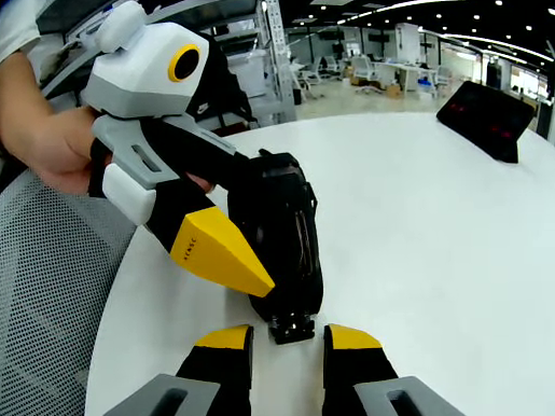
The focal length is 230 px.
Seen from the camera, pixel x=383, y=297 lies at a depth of 136 mm.
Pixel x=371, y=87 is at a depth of 3677 mm.
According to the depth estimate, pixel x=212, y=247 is 91 mm from the camera.
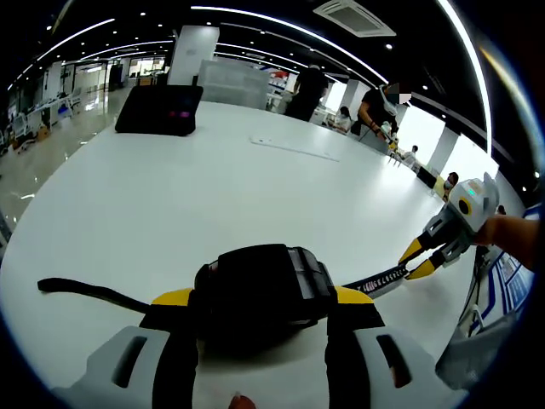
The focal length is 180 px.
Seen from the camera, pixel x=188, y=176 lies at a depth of 270 mm.
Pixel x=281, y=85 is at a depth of 5564 mm.
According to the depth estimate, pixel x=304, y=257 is 91 mm from the camera.
